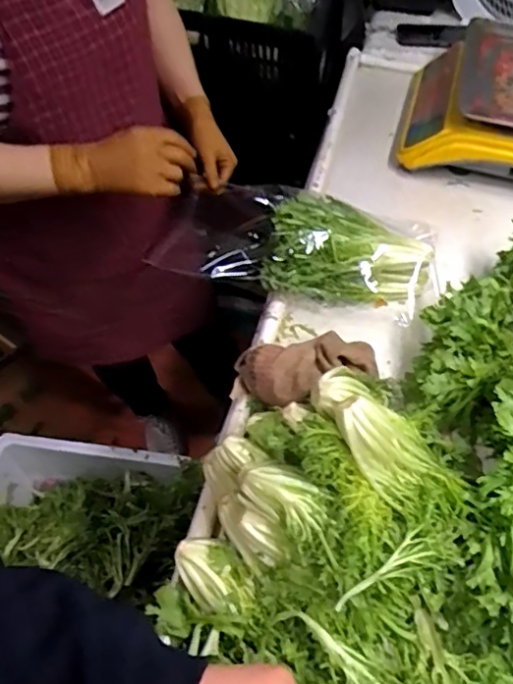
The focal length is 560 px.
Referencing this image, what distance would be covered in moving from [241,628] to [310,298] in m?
0.47

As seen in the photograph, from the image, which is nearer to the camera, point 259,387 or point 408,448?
point 408,448

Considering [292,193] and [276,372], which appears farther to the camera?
[292,193]

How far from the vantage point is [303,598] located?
0.52 metres

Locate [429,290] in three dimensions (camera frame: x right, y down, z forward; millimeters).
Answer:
(263, -73, 839)

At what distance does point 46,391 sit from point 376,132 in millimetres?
1092

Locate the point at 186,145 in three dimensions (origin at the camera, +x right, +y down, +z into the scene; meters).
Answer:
(-0.082, -0.240, 0.779)

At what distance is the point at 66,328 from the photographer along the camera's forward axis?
42.00 inches

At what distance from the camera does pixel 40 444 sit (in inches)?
52.55

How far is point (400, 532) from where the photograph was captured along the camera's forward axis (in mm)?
529

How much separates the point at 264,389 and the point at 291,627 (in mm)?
275

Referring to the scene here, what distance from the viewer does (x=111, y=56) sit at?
2.720 ft

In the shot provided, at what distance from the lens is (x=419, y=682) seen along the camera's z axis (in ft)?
1.56

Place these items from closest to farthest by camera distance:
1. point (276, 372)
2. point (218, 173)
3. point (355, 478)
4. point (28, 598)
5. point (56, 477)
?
point (28, 598) < point (355, 478) < point (276, 372) < point (218, 173) < point (56, 477)

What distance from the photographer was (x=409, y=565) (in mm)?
509

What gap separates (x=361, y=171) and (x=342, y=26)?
0.60 metres

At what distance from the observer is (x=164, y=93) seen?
97.2 centimetres

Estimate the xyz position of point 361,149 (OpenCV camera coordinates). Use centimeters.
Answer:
(19.9, -34.2, 108.2)

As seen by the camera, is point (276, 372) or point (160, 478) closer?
point (276, 372)

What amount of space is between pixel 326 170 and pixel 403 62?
403 mm

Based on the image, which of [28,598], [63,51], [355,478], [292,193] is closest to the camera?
[28,598]

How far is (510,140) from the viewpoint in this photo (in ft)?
3.13
